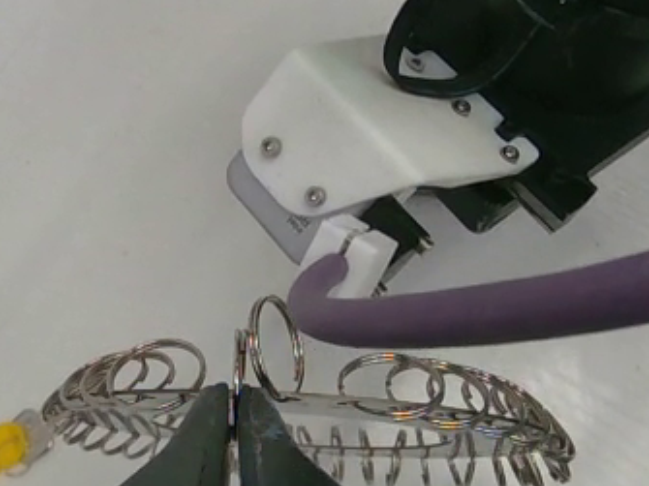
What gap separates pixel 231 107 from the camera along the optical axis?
1.298 ft

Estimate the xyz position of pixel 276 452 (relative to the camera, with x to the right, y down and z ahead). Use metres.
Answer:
(-0.007, 0.029, 0.104)

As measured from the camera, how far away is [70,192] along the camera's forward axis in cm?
39.5

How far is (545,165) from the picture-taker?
232mm

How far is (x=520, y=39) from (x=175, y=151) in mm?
212

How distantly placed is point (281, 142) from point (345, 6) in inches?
8.26

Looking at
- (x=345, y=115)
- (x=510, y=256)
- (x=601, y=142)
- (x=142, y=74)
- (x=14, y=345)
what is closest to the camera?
(x=345, y=115)

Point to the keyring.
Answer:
[432, 419]

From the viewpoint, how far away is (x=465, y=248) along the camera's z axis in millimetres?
350

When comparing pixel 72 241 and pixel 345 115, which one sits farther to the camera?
pixel 72 241

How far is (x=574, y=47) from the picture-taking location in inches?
8.73

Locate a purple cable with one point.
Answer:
[626,293]

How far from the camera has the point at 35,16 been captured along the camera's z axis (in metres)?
0.439

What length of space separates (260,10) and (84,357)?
0.203 m

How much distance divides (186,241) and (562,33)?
0.211m

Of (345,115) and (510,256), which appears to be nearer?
(345,115)

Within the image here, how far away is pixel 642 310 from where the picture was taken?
9.2cm

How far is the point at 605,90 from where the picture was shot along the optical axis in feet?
0.761

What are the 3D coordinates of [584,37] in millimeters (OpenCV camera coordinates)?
(69, -55, 219)
